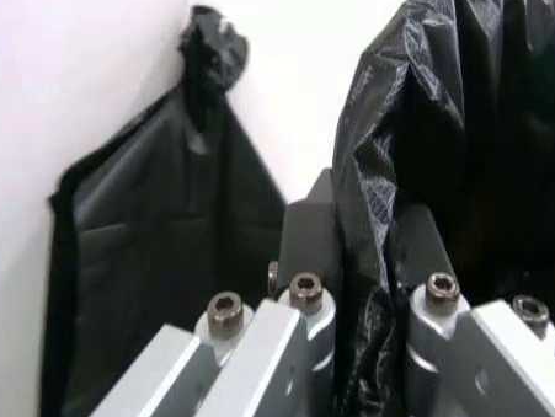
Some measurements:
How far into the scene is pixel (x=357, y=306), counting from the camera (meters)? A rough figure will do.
0.09 m.
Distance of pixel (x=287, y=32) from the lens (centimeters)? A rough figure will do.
58 cm.
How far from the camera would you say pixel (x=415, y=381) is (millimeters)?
89 mm.
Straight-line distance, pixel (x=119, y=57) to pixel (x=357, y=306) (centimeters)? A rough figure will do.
40 cm.
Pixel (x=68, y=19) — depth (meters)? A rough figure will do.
0.38 m.
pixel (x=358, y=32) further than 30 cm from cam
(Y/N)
Y.
